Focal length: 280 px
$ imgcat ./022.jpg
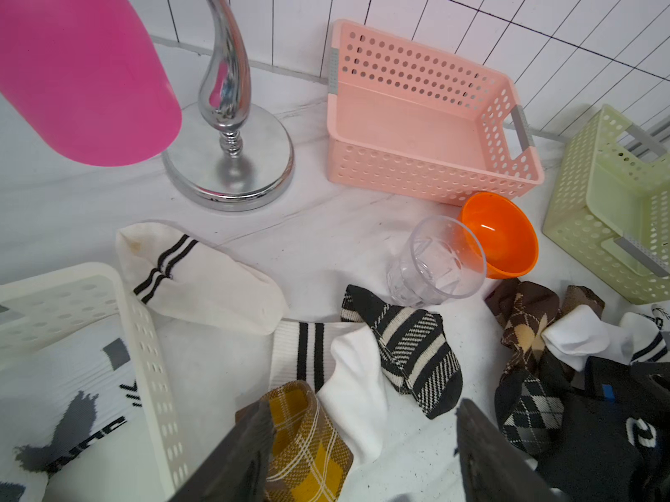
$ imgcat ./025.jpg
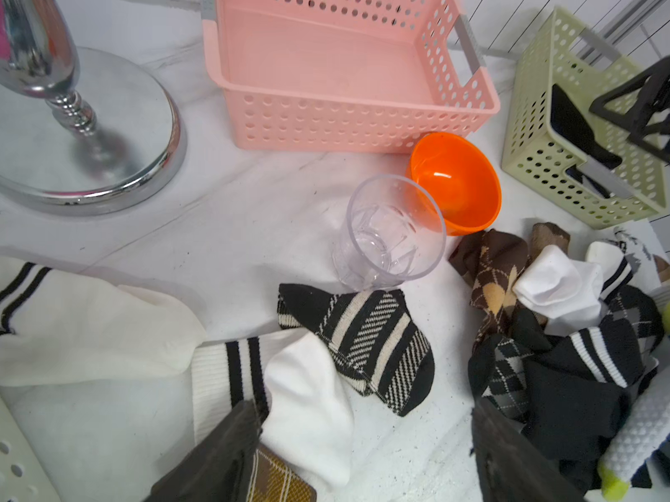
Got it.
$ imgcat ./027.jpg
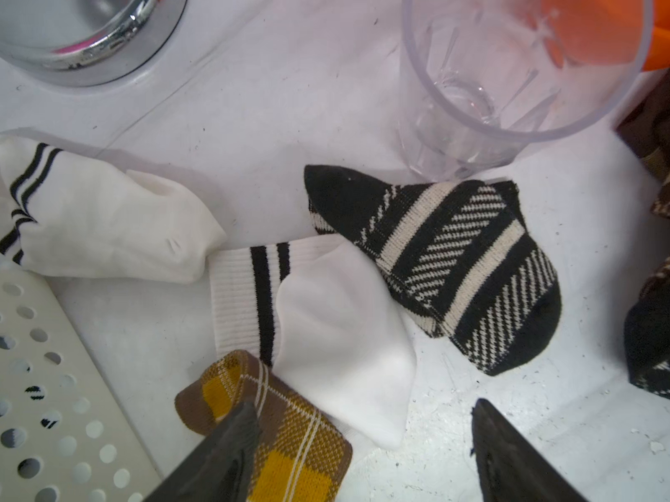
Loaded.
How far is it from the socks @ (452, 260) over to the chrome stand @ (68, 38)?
About 24.8cm
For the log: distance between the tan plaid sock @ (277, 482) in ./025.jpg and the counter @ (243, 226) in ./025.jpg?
About 19.0cm
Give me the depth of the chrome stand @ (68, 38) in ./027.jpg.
About 17.5cm
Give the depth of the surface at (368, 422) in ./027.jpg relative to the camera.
About 14.3cm
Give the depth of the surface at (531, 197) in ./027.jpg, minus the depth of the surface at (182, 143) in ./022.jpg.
-15.2cm
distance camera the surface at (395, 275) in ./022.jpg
About 30.6cm
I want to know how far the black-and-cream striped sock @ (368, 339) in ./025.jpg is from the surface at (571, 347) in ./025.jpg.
About 22.2cm
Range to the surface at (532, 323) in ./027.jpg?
About 14.0cm
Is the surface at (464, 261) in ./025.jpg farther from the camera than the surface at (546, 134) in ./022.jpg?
No
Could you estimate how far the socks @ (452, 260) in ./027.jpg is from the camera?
About 14.6cm
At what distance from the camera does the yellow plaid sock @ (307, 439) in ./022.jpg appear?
About 20.3cm
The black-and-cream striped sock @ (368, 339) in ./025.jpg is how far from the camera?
About 24.2cm
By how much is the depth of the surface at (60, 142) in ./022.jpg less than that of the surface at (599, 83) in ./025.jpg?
30.4cm
